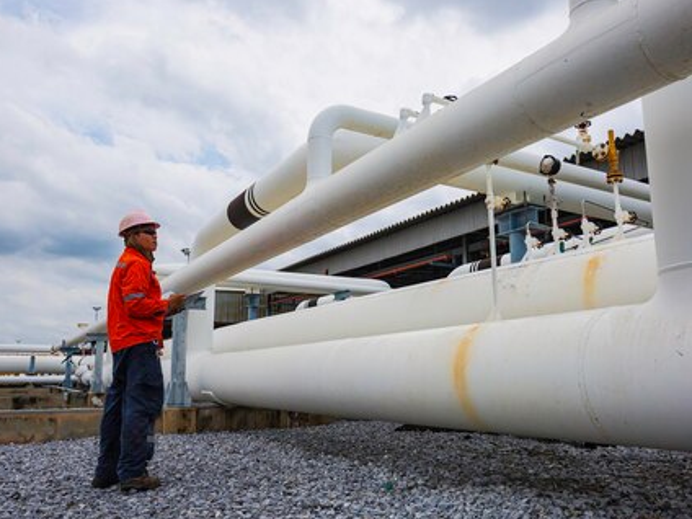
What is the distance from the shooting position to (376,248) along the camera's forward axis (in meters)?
12.0

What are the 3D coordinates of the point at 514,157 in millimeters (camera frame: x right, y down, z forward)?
(1053, -636, 3710)

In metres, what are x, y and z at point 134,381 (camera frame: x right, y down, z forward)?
(-1.01, 0.58, 2.81)

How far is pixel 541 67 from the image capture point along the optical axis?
5.17 feet

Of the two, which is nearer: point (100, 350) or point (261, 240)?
point (261, 240)

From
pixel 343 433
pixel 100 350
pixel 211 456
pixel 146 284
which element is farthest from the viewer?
pixel 100 350

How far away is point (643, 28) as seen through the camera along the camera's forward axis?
4.39 ft

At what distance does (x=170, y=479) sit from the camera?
9.47 ft

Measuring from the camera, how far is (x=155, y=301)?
2.90 meters

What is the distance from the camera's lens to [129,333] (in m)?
2.89

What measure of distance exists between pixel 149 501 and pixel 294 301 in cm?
1221

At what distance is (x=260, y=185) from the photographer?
3.96 meters

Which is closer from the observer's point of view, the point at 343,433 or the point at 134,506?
the point at 134,506

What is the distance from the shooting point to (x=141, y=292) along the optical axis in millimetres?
2861

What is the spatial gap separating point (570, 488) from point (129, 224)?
240 centimetres

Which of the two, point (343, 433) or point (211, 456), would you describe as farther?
point (343, 433)

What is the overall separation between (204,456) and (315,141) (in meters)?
1.97

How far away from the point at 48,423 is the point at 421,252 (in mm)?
8258

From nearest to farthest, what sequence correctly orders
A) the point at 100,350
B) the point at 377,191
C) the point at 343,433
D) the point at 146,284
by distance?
the point at 377,191 < the point at 146,284 < the point at 343,433 < the point at 100,350

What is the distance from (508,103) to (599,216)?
297 centimetres

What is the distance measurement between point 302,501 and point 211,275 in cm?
175

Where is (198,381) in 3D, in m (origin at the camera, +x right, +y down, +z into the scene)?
(-1.26, 1.04, 5.04)

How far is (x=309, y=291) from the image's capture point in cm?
706
